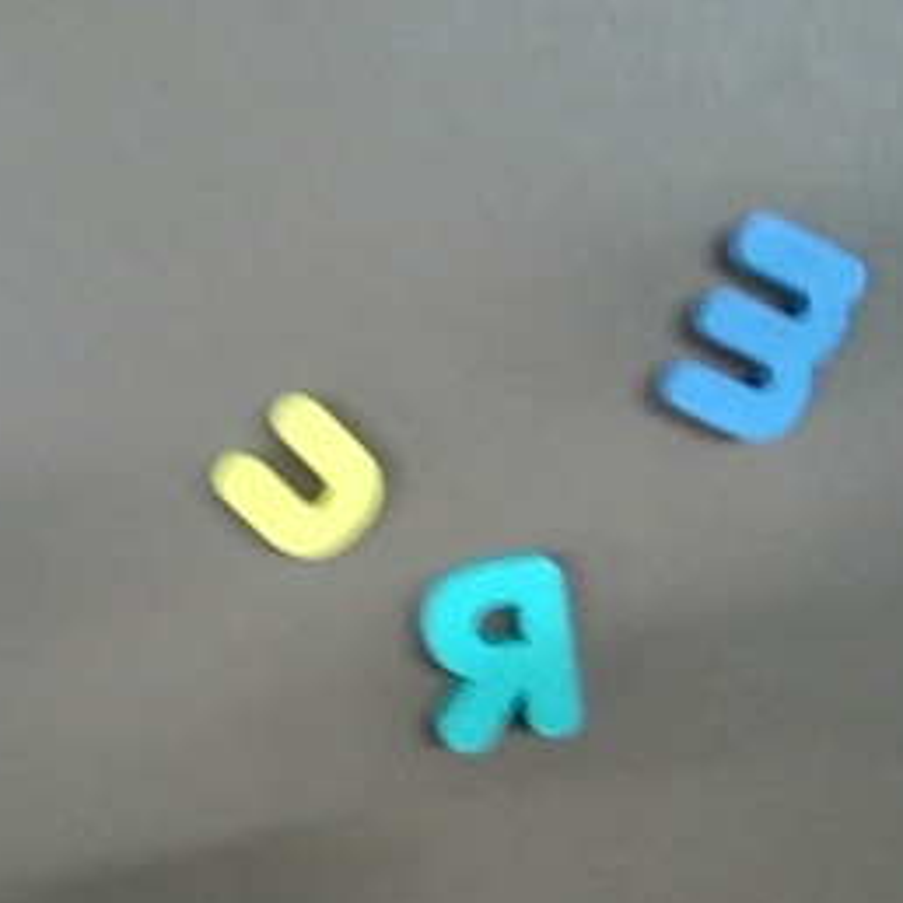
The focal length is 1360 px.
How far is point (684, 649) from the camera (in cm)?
25.6
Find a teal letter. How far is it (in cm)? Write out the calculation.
Location: (512, 677)
Edges: (487, 562), (510, 722)
Size in the image = √((510 - 487)² + (722 - 562)²) = 162 px
Real size ≈ 3.0 cm
Depth = focal length × real size / size in the image = 1360 × 3.0 / 162 = 25.2 cm
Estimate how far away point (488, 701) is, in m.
0.249
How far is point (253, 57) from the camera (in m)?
0.231
